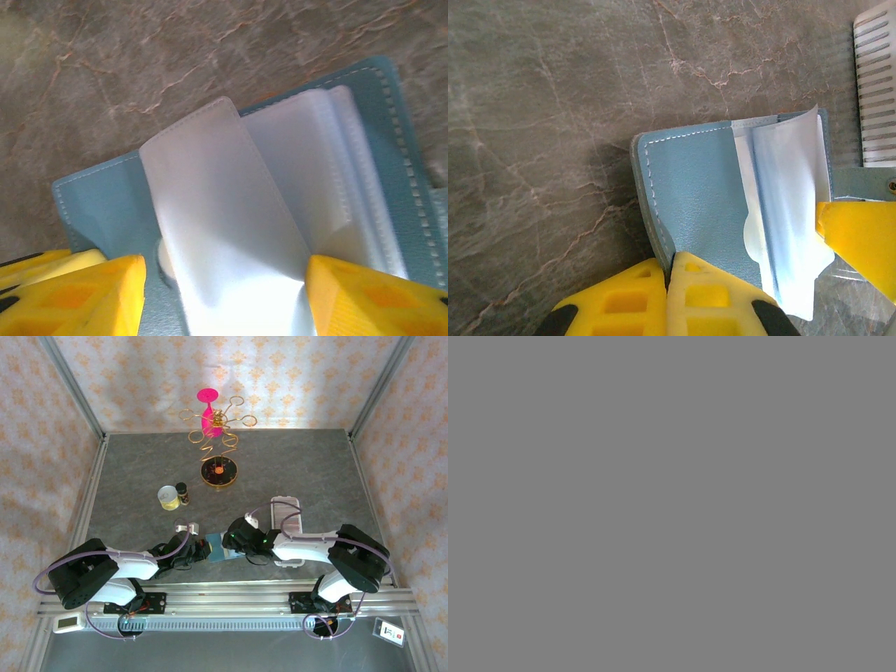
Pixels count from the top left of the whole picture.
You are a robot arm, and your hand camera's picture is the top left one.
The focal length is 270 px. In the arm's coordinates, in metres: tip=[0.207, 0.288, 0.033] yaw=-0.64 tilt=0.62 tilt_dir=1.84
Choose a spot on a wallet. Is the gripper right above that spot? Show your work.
Wallet: at (98, 202)
Spot straight below the gripper: (239, 259)
Gap right in the picture ≈ -0.078 m
Gap up in the picture ≈ 0.013 m
Picture right, in the arm's axes = (cos(yaw), sin(yaw)) = (cos(-0.64), sin(-0.64)) = (0.802, -0.597)
Picture up, in the arm's axes = (-sin(yaw), cos(yaw)) = (0.597, 0.802)
Move = gap right × picture right + gap up × picture up = -0.078 × (0.802, -0.597) + 0.013 × (0.597, 0.802) = (-0.055, 0.057) m
Target = tip + move = (0.207, 0.288) + (-0.055, 0.057) = (0.152, 0.345) m
Distance to move = √((-0.055)² + 0.057²) = 0.079 m
Lined up (within 0.02 m)? 0.079 ≥ 0.02, so no
